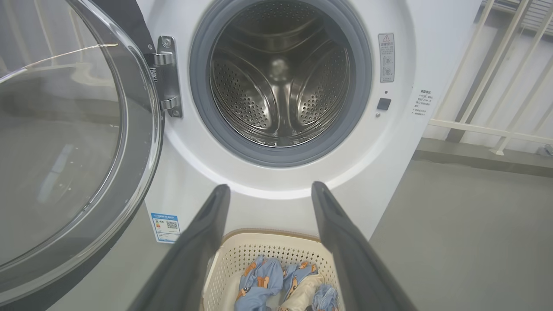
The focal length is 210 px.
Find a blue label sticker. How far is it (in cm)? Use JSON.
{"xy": [166, 221], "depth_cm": 55.3}
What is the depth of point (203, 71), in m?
0.385
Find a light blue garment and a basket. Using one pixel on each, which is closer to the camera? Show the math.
Light blue garment: pixel (262, 280), depth ≈ 48.6 cm
Basket: pixel (294, 249), depth ≈ 55.0 cm
Compare the depths: 48.6 < 55.0
Answer: light blue garment
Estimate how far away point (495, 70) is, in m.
1.230
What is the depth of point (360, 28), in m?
0.349
